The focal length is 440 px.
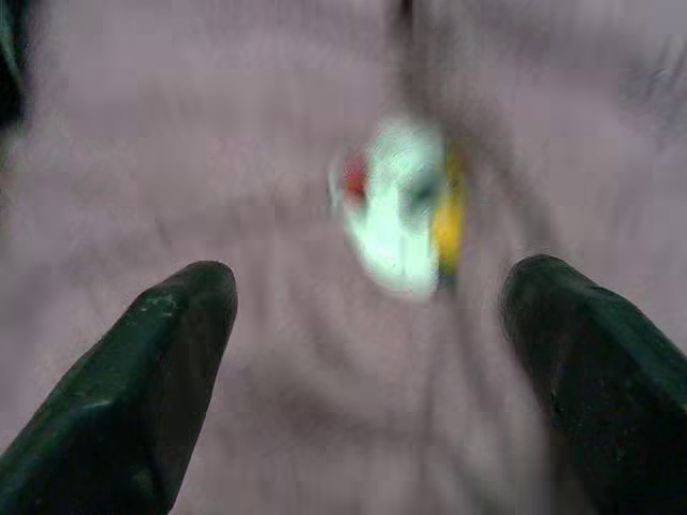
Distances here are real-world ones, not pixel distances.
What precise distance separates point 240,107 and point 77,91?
0.130 m

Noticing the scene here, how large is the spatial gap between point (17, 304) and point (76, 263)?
3.9 cm

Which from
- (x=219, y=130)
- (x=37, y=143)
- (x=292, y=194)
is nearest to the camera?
(x=292, y=194)

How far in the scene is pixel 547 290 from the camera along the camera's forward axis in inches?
3.43

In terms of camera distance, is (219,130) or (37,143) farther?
(37,143)

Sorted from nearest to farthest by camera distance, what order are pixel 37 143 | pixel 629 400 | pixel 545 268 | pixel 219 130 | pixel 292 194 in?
pixel 629 400 < pixel 545 268 < pixel 292 194 < pixel 219 130 < pixel 37 143

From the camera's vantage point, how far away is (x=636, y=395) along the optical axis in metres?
0.062

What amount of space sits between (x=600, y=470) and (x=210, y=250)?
6.65 inches

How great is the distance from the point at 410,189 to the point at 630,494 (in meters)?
0.153

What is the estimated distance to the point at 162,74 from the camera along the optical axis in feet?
0.904

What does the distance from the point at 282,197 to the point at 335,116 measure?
58 millimetres

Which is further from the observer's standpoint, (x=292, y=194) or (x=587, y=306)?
(x=292, y=194)

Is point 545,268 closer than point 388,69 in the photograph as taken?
Yes

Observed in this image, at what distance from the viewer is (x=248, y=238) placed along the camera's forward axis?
0.199 m

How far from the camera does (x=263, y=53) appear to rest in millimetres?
271

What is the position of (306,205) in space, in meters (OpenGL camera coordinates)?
(-0.018, 0.024, -0.205)

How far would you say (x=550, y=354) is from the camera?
84 mm

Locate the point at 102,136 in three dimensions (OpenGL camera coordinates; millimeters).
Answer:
(-145, 71, -260)

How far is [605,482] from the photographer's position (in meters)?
0.068

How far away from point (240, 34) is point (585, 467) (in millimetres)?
297

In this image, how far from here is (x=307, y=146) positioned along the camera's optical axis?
22.5 cm

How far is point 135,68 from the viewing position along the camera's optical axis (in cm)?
28.5

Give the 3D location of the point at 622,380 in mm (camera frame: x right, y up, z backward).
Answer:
(41, -18, -64)
